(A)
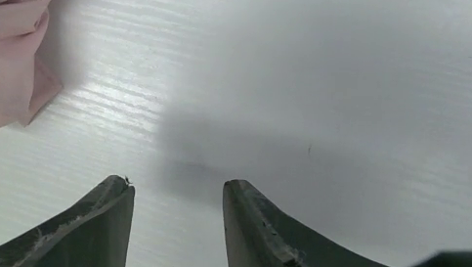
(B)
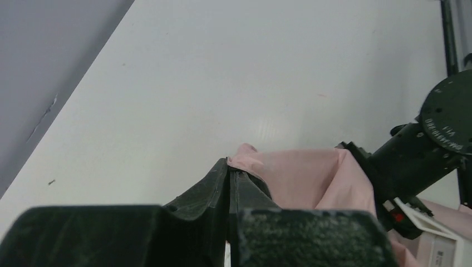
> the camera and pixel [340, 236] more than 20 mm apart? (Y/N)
Y
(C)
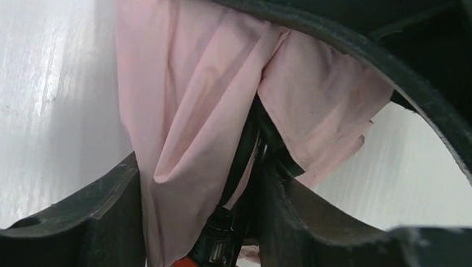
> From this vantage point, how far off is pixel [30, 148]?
147 mm
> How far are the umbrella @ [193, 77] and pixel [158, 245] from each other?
60 mm
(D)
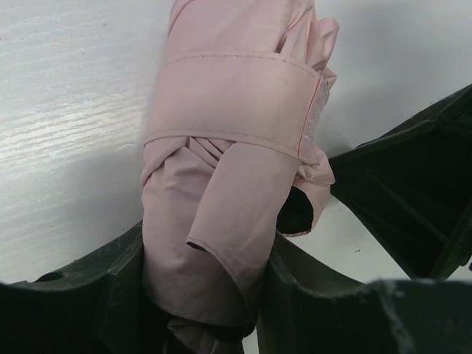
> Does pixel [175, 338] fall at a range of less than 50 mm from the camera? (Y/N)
N
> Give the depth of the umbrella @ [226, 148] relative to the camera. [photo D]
101 mm
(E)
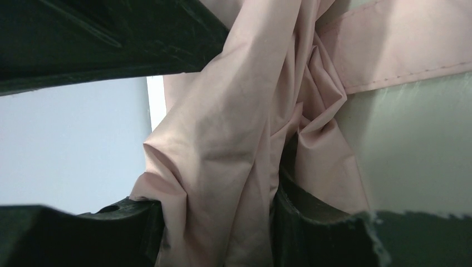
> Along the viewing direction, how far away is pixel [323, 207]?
77 mm
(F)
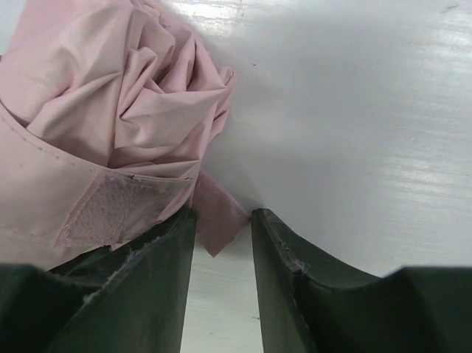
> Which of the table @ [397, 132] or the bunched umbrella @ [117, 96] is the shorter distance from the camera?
the bunched umbrella
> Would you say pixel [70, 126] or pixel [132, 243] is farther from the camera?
pixel [132, 243]
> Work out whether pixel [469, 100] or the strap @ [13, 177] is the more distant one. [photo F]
pixel [469, 100]
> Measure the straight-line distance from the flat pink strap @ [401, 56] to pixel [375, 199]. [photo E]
53 mm
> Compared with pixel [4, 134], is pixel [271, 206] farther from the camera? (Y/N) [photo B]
N
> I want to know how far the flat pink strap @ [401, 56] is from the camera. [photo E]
77 mm
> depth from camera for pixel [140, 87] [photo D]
150 mm
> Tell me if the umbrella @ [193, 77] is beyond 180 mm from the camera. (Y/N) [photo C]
N
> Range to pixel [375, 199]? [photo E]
94 mm
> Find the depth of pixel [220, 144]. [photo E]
84 mm
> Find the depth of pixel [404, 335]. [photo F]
33 mm
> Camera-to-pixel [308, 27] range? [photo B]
510 mm
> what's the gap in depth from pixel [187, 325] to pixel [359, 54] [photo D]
94 mm
